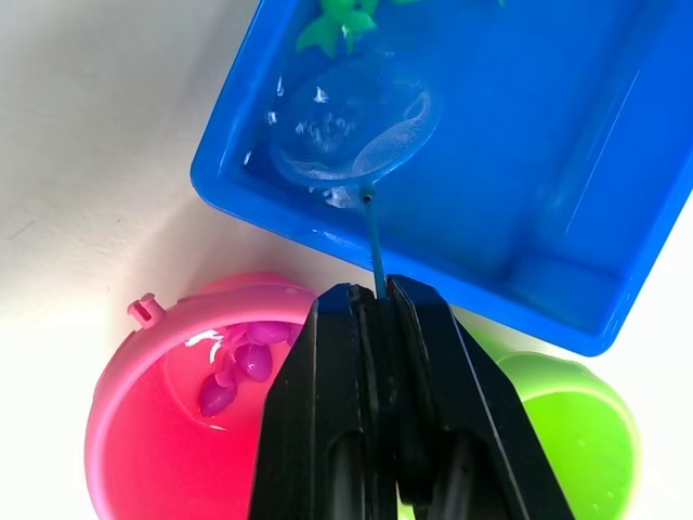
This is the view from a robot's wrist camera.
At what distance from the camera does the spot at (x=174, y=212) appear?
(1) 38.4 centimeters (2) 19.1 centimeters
2
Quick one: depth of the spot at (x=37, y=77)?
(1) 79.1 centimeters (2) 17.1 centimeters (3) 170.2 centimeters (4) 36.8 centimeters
2
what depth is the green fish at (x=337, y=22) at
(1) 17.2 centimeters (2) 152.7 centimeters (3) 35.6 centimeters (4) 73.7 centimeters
1
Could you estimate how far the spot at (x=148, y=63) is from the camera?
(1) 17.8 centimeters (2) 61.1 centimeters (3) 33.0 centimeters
1
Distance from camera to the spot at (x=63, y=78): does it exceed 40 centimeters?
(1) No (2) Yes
1
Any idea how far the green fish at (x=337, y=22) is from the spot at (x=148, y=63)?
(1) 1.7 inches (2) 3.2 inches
2
